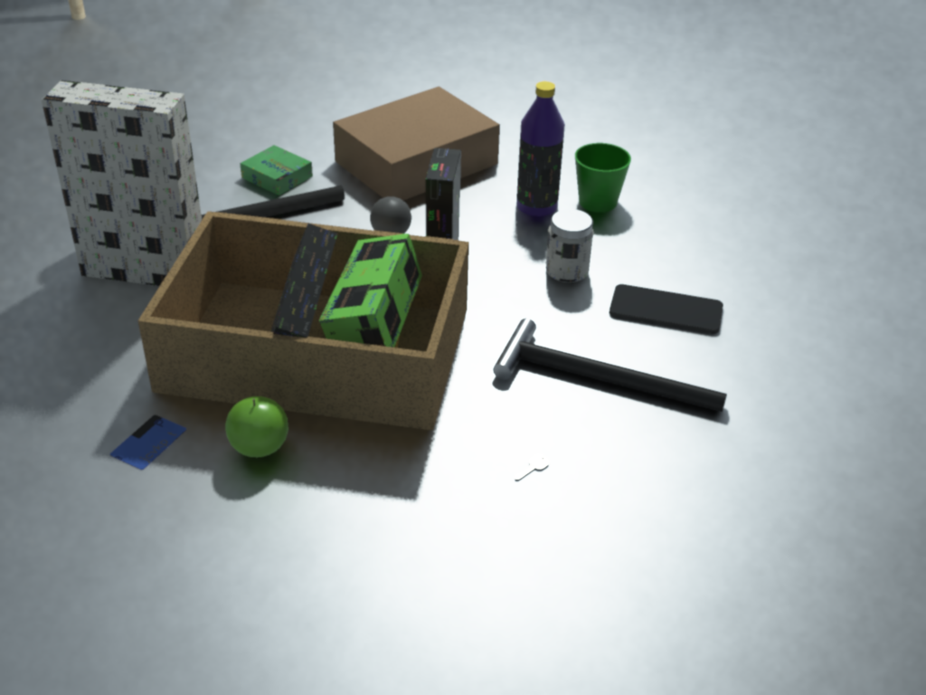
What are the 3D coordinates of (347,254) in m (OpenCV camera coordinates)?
(-0.164, -0.132, 1.665)

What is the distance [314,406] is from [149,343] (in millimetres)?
224

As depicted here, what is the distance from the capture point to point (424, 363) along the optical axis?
1437 mm

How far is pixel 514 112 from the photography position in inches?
85.58

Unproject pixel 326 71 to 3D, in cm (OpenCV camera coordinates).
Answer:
(-26.6, -53.8, 228.7)

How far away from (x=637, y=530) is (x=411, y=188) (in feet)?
2.561

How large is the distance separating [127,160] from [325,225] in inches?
11.12

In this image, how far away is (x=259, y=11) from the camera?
98.45 inches

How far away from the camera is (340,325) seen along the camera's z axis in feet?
4.819

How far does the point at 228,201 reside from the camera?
1.917 meters

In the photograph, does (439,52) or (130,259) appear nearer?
(130,259)

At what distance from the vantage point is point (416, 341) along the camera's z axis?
1.641 m

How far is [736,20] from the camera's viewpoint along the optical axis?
2.517 metres

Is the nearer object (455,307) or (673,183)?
(455,307)

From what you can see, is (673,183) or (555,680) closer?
(555,680)

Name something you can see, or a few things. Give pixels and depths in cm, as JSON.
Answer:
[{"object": "box", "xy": [276, 169], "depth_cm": 194.1}]

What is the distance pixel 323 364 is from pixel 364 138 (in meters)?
0.589

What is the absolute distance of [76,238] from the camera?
1.705 m
